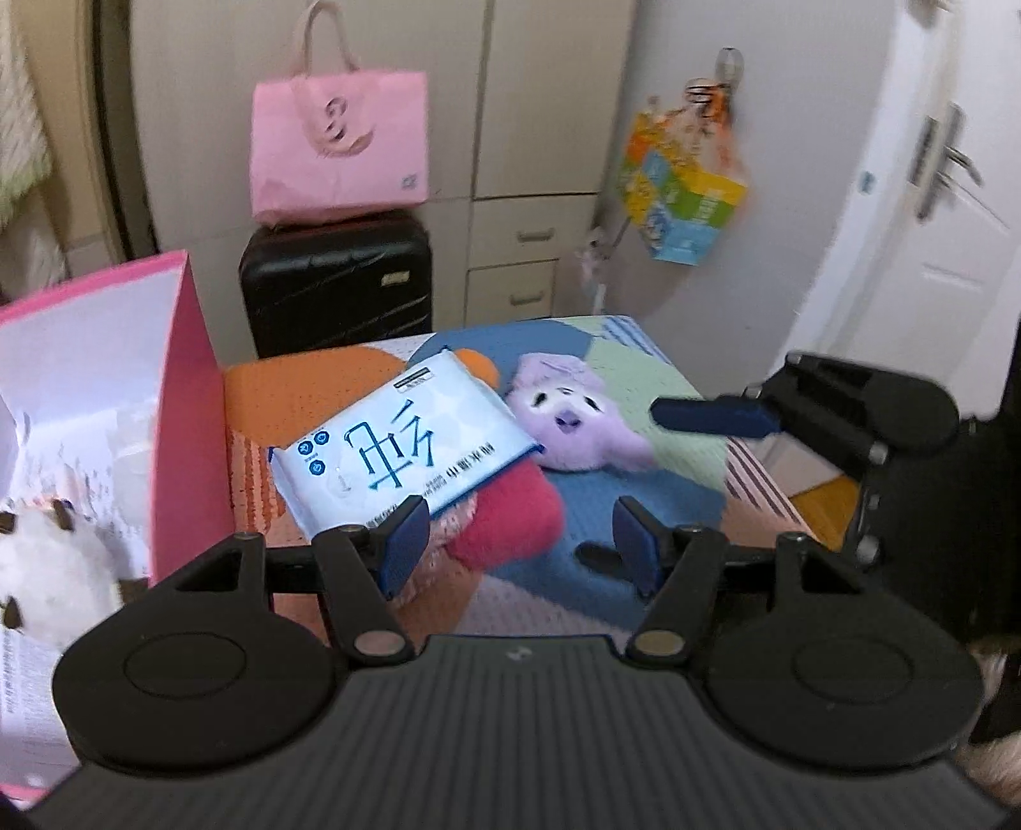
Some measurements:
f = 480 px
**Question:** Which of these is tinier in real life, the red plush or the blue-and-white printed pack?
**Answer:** The red plush.

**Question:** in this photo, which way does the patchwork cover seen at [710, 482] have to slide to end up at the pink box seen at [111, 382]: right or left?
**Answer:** Left.

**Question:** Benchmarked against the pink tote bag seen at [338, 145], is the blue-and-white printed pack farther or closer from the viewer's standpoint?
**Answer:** Closer.

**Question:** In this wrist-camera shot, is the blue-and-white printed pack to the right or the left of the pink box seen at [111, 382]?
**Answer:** Right.

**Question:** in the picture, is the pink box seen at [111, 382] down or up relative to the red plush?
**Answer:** Up.

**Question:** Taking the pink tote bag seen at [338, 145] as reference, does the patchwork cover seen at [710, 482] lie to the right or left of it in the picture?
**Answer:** Right.

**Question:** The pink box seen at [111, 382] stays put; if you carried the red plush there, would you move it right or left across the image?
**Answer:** Left.

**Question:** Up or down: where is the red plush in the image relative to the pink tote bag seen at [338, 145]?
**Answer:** Down.

